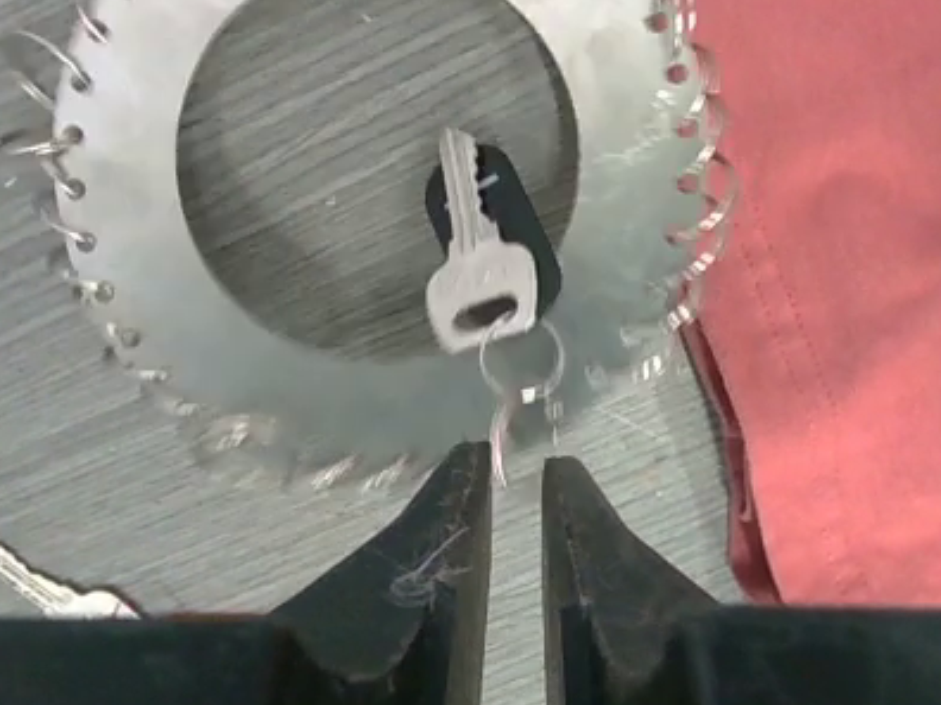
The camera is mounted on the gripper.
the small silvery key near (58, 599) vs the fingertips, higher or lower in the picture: Lower.
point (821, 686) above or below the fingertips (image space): Below.
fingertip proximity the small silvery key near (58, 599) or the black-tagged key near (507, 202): The black-tagged key.
